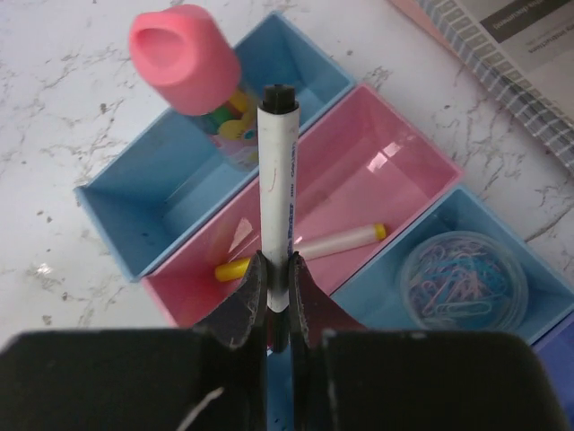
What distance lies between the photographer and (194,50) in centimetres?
14.4

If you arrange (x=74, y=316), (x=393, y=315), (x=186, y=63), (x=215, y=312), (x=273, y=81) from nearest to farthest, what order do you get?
(x=215, y=312)
(x=186, y=63)
(x=393, y=315)
(x=273, y=81)
(x=74, y=316)

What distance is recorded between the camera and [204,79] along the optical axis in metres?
0.15

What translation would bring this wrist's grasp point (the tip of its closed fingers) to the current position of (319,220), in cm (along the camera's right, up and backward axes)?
(2.7, 1.8, -10.4)

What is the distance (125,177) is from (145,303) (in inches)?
4.07

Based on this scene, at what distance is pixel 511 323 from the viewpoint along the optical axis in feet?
0.58

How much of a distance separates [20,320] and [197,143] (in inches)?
8.74

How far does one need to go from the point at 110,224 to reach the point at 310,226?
5.18 inches

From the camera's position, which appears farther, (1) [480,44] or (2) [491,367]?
(1) [480,44]

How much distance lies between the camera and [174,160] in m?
0.26

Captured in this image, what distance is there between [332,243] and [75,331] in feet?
0.71

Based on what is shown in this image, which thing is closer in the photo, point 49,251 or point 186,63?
point 186,63

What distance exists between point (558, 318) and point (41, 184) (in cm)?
38.7

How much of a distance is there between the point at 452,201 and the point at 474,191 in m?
0.07

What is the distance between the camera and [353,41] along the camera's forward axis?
0.894 ft

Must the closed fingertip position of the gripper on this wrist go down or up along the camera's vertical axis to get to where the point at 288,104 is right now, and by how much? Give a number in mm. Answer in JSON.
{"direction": "up", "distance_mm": 51}

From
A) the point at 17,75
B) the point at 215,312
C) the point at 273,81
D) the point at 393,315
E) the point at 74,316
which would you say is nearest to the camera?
the point at 215,312

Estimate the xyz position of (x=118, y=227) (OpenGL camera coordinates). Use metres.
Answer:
(-0.104, -0.007, -0.218)

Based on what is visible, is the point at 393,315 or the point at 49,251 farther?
the point at 49,251

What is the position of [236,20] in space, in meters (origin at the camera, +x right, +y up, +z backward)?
(-0.042, 0.168, -0.299)

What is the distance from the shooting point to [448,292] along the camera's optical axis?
0.19 meters

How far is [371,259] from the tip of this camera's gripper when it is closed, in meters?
0.05

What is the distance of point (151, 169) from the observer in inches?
9.64

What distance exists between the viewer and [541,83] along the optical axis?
19.7cm

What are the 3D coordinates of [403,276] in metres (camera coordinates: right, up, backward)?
(0.064, -0.033, -0.191)

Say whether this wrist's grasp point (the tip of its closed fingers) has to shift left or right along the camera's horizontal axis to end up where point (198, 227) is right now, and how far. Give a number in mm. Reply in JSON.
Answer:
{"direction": "left", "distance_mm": 46}

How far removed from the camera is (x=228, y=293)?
25.9cm
